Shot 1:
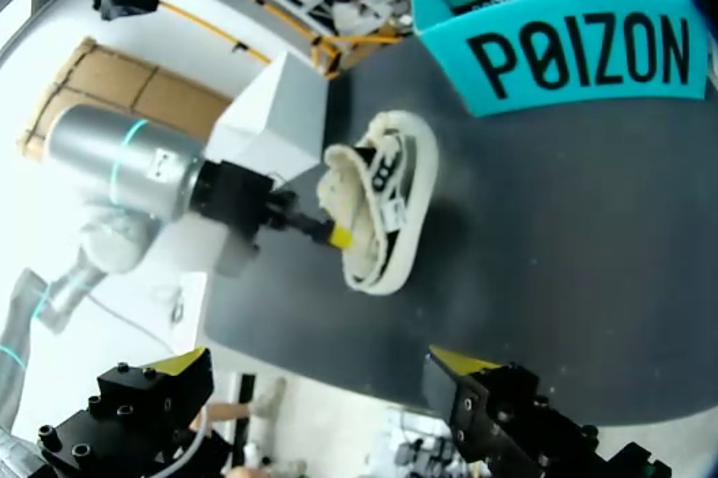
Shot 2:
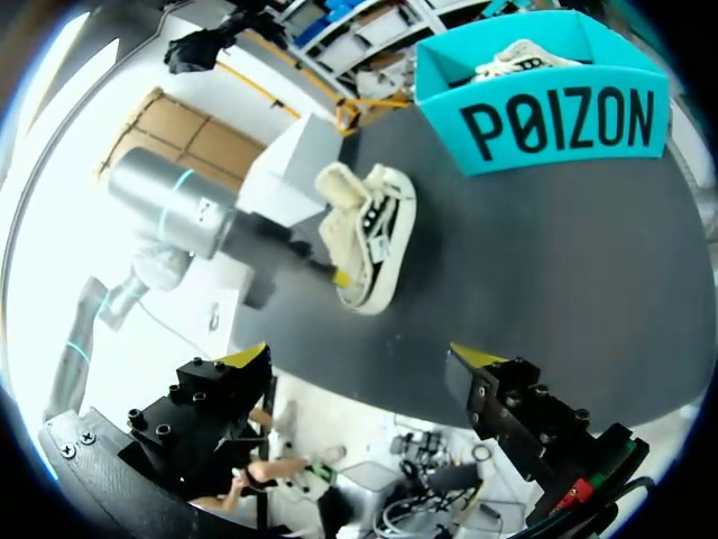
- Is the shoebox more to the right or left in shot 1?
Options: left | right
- right
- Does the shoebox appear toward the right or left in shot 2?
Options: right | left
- right
